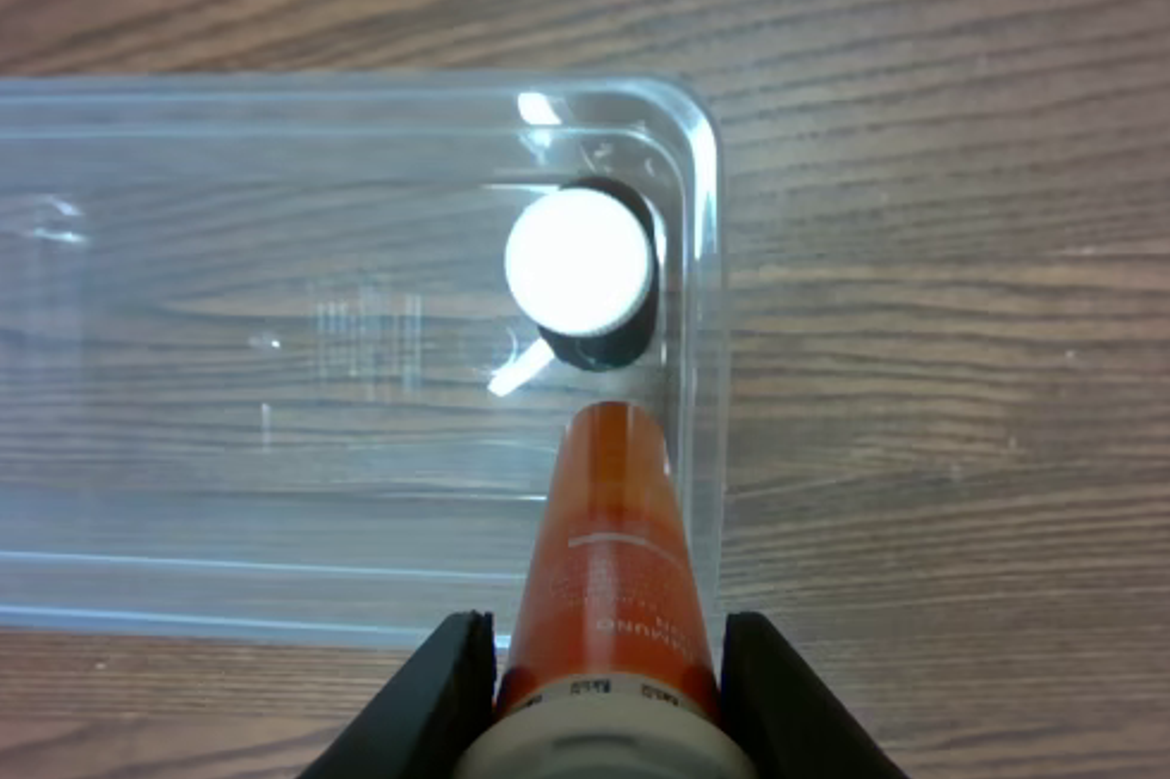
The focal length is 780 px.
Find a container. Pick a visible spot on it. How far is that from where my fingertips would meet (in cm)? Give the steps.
Where the fingertips would meet: at (597, 659), depth ≈ 9.5 cm
Container: at (211, 393), depth ≈ 28.8 cm
Ahead = object depth - fingertip depth = 28.8 - 9.5 = 19.3 cm
Right of the fingertips ≈ -14.5 cm
Down from the fingertips ≈ -2.8 cm
Total distance = √(ahead² + right² + down²) = √(19.3² + (-14.5)² + (-2.8)²) = 24.3 cm
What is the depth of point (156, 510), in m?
0.295
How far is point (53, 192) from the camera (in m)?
0.289
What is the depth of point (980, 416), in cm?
26.1
